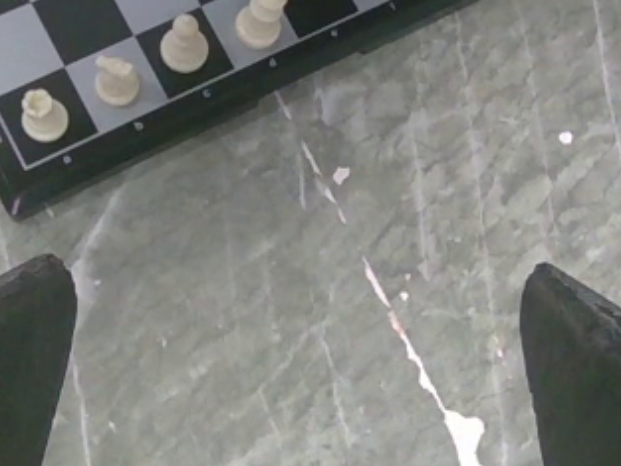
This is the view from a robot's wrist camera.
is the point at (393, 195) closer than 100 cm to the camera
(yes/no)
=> yes
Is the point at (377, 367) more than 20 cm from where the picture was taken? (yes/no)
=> yes
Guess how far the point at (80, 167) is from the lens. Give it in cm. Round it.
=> 35 cm
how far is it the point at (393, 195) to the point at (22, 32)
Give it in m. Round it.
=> 0.17 m
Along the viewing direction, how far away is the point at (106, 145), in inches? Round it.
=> 14 in
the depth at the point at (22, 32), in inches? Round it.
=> 14 in
